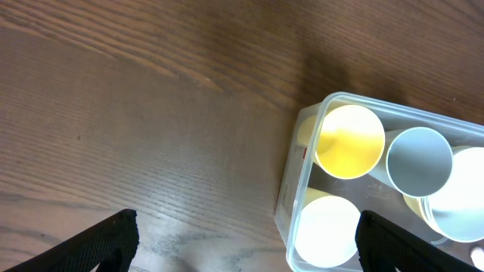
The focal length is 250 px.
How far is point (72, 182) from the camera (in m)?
0.300
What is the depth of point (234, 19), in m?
0.314
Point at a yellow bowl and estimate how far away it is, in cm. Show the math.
Location: (352, 137)
Endpoints: (342, 178), (360, 106)
Size in the image = sqrt((360 - 342)^2 + (178 - 106)^2) = 74 px
Real size ≈ 7.9 cm
Distance from the camera = focal length * real size / size in the image = 250 * 7.9 / 74 = 26.7 cm
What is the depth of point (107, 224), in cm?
8.1
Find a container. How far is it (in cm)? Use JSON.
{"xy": [368, 193], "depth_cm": 35.2}
